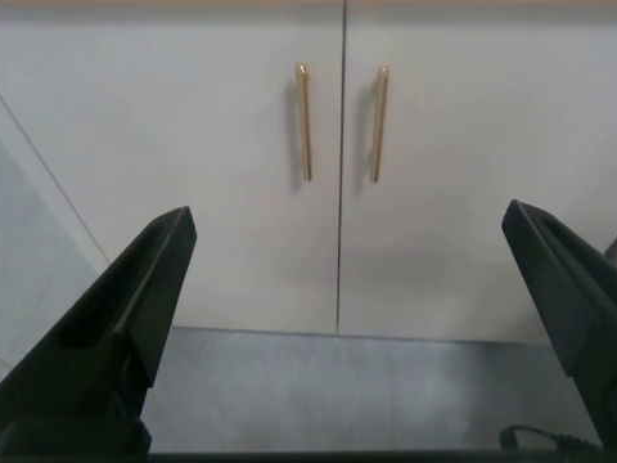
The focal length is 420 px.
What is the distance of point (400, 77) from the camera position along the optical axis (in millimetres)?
439

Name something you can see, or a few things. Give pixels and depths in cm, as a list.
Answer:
- cabinet doors (450, 206): 58.8 cm

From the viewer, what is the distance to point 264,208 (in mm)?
616

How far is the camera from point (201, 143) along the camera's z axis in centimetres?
52.8

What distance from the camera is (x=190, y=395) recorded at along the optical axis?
3.182ft

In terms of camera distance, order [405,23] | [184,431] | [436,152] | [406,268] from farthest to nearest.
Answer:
[184,431] → [406,268] → [436,152] → [405,23]

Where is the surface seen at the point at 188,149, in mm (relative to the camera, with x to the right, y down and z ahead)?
(-152, -104, 537)

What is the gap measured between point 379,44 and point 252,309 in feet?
1.960

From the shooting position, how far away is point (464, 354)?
3.298ft

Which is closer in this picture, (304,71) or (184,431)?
(304,71)

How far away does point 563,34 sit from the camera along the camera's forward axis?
38.5 cm

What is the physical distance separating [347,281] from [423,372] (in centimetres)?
39.5

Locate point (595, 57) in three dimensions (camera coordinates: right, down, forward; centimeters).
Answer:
(28.9, -17.5, 40.3)

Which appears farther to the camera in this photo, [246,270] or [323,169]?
[246,270]

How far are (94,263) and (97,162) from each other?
0.263 m

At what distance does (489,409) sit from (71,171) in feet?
3.117

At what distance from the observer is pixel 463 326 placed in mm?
864

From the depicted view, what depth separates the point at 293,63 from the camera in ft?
1.419
